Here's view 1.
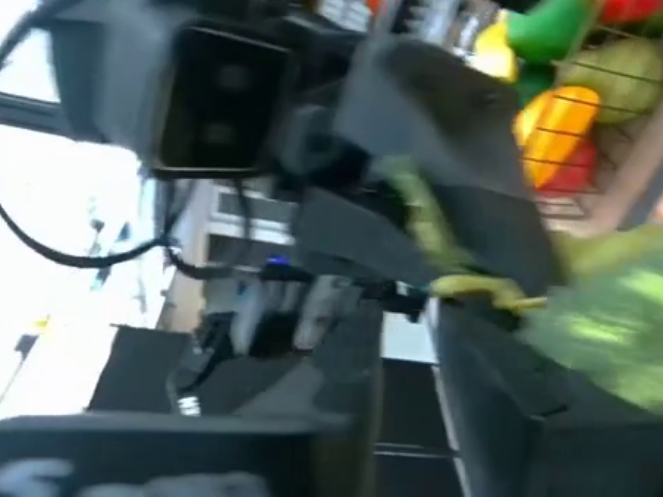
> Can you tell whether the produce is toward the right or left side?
right
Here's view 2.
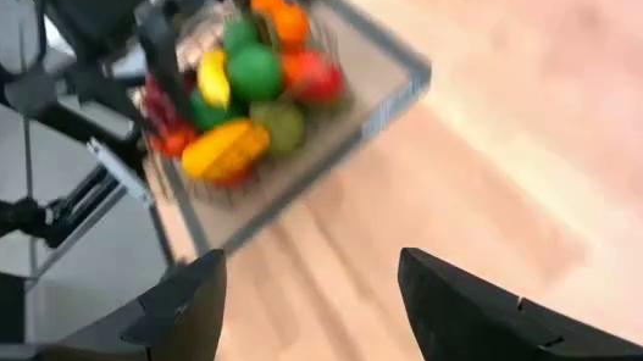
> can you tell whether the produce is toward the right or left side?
left
